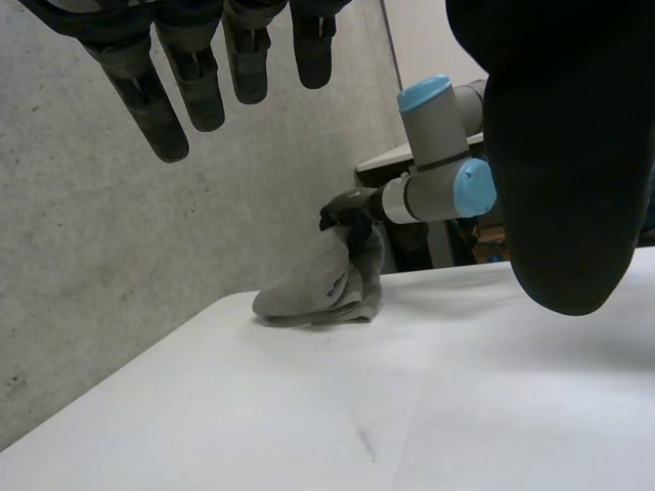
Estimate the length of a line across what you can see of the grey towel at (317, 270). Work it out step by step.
Real span: about 12.4 cm
Opposite edges: (315, 241), (321, 323)
Span in pixels = sqrt((321 - 315)^2 + (323 - 241)^2) = 82 px
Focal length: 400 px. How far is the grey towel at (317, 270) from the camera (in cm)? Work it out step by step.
Depth = focal length * real span / span in pixels = 400 * 12.4 / 82 = 60.5 cm
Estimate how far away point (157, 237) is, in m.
0.803
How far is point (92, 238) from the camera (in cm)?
68.5
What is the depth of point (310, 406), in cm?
43.3
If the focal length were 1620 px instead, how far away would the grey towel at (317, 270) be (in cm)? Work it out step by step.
Depth = focal length * real span / span in pixels = 1620 * 12.4 / 82 = 245.0 cm
